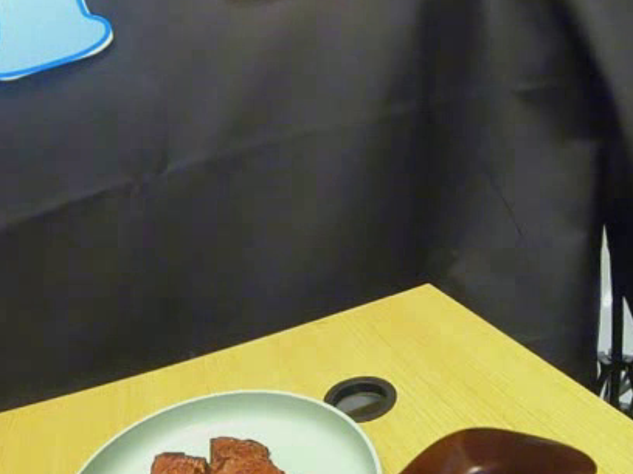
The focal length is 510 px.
Work out how far the spot at (96,143) is from the camera's viewpoint.
A. 48.6 cm B. 27.0 cm
A
distance from camera to the spot at (605,171)?
A. 83.8 cm B. 54.1 cm C. 129.8 cm D. 201.0 cm
B
The spot at (96,143) to the spot at (612,259), how far?
A. 100.8 cm B. 65.4 cm C. 42.4 cm
B
Distance from the spot at (605,171) to the spot at (458,37)?
A. 44.6 cm B. 25.9 cm
B
camera to the spot at (458,37) distance pls
A. 56.6 cm B. 24.3 cm C. 86.4 cm D. 37.1 cm
A
Estimate the distance from the camera to the spot at (132,259).
A. 51.7 cm B. 96.9 cm C. 181.6 cm
A
Estimate how far from the lens the spot at (311,372) is.
A. 20.4 cm B. 39.6 cm C. 77.0 cm D. 10.5 cm
B
